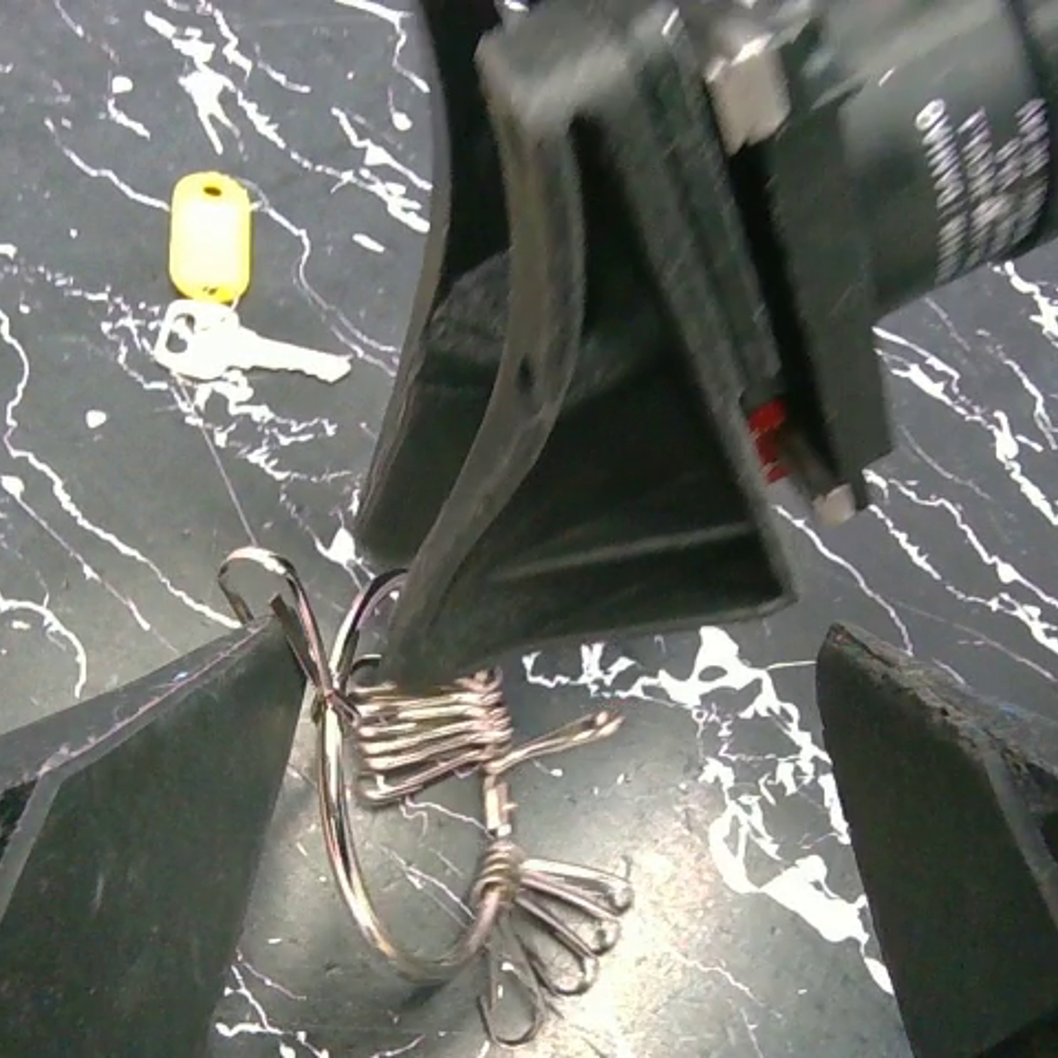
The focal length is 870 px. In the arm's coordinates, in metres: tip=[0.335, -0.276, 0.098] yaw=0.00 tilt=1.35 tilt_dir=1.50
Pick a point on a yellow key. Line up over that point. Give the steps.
Yellow key: pixel (212, 210)
Going straight down, the gripper lands at: (540, 660)
Error right in the image: about -0.088 m
Error up in the image: about 0.154 m
Image right, in the arm's axes = (cos(yaw), sin(yaw)) = (cos(0.00), sin(0.00)) = (1.000, 0.000)
Image up, in the arm's axes = (-sin(yaw), cos(yaw)) = (0.000, 1.000)
Move = error right * image right + error up * image up = -0.088 * (1.000, 0.000) + 0.154 * (0.000, 1.000) = (-0.088, 0.154) m
Target = tip + move = (0.335, -0.276) + (-0.088, 0.154) = (0.247, -0.122) m
Length of the move = sqrt((-0.088)^2 + 0.154^2) = 0.177 m
Lined up already (within 0.02 m)? 0.177 >= 0.02, so no
